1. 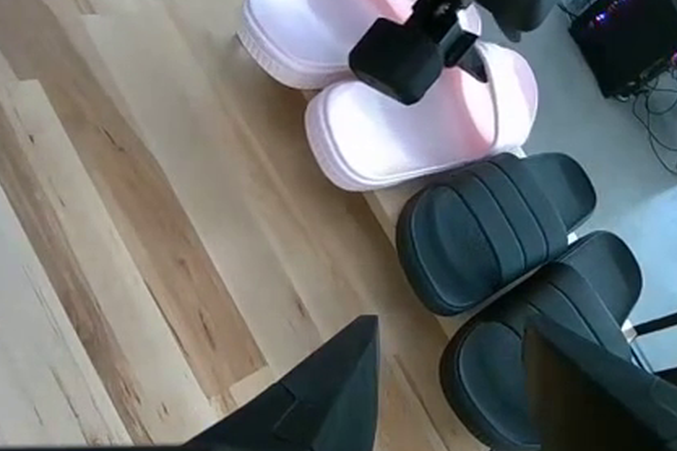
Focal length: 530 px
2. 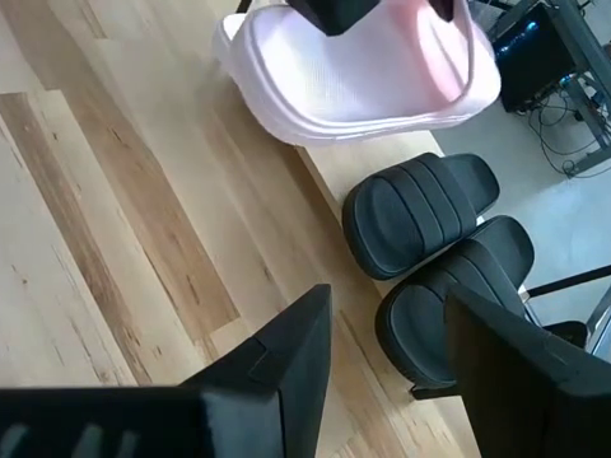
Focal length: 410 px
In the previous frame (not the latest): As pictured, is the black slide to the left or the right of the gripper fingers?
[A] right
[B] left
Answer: [A] right
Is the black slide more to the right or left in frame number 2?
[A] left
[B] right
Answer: [B] right
